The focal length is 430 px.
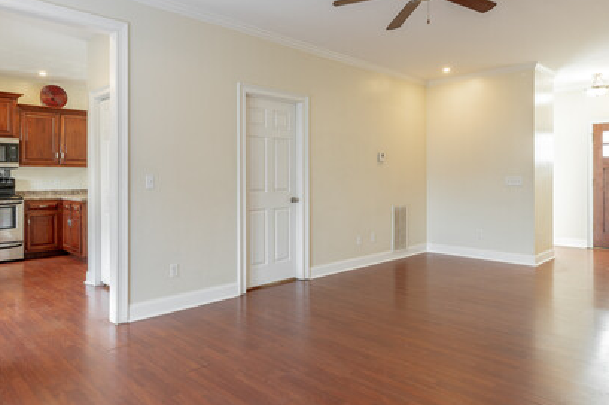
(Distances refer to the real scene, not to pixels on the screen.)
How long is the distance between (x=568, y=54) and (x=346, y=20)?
322 cm

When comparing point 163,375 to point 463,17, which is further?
point 463,17

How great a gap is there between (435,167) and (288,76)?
10.8ft

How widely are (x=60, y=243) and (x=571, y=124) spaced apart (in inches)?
350

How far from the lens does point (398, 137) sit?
21.4 ft

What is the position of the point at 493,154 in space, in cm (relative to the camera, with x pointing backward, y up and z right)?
(-632, 73, 280)

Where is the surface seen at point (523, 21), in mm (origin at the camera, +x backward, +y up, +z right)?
(-4223, 1828, 2199)

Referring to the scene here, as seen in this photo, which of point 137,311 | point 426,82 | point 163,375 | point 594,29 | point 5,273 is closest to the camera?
point 163,375

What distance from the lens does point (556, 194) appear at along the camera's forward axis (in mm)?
7925

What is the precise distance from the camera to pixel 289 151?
5.10 metres

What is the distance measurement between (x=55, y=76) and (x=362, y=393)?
6.64 m

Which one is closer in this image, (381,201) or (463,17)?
(463,17)

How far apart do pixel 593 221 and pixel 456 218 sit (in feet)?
8.96

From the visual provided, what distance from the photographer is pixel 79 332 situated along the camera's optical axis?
346cm

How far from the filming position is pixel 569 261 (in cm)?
642

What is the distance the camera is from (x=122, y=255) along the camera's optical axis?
360 centimetres

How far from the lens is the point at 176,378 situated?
270cm

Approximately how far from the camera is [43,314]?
12.8ft

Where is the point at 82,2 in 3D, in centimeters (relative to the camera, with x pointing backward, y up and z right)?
(-330, 160, -176)

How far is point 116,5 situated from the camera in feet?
11.4

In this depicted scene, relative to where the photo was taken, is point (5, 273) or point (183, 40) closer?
point (183, 40)

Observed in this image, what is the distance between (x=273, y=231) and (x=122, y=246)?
5.96 ft

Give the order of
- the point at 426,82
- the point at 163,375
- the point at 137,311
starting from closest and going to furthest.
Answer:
1. the point at 163,375
2. the point at 137,311
3. the point at 426,82
